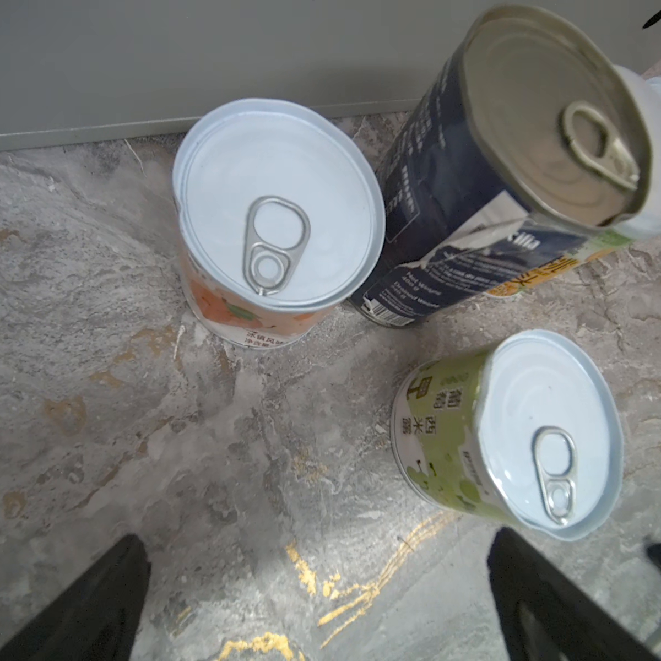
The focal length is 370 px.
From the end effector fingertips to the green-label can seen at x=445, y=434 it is 79 mm.
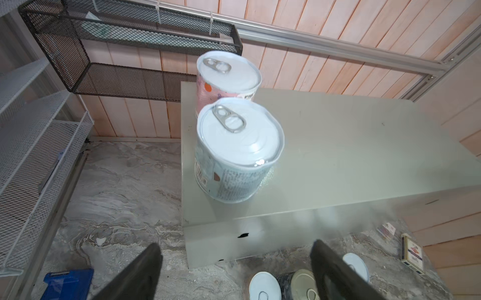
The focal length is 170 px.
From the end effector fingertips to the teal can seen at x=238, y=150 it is 65 mm.
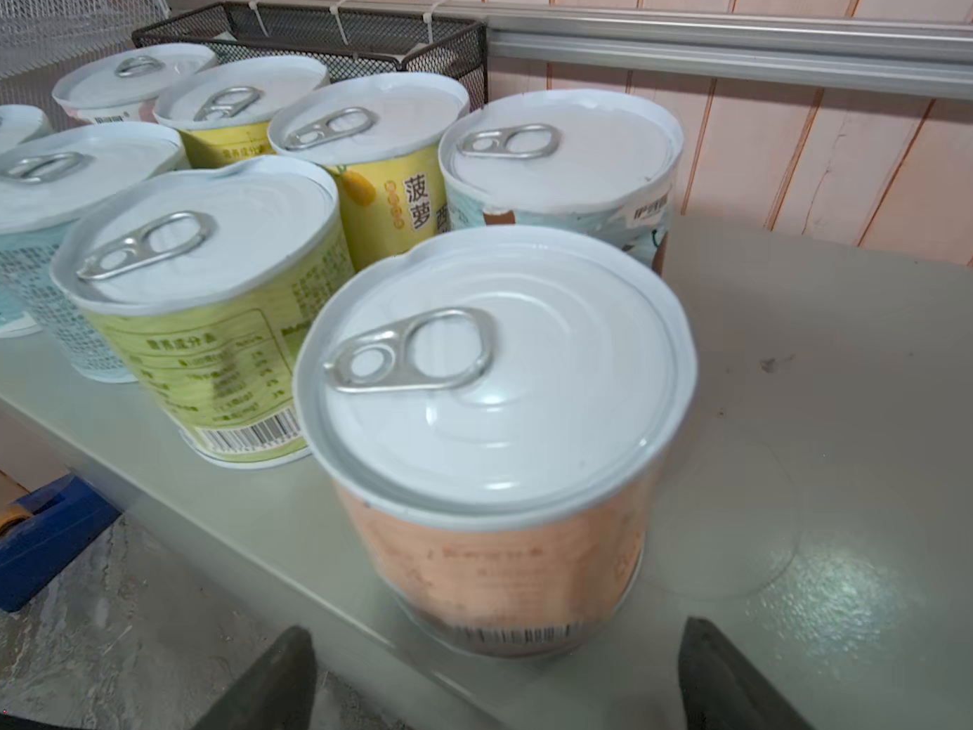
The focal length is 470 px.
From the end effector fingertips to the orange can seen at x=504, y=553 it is 33 mm.
